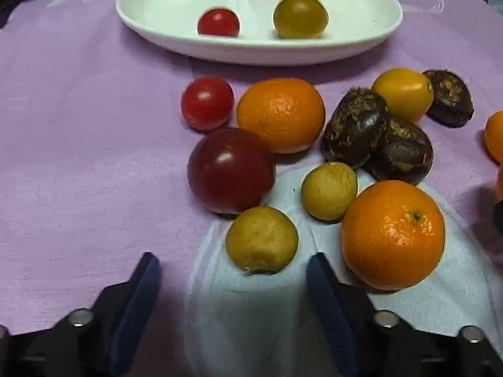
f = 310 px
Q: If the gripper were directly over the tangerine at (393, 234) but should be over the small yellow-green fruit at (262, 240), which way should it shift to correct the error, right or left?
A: left
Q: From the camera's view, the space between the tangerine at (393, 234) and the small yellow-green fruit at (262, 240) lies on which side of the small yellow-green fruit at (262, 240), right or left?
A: right
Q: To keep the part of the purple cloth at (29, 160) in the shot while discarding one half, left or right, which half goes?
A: right
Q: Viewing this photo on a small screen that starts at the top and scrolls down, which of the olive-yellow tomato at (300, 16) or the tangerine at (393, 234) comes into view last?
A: the tangerine
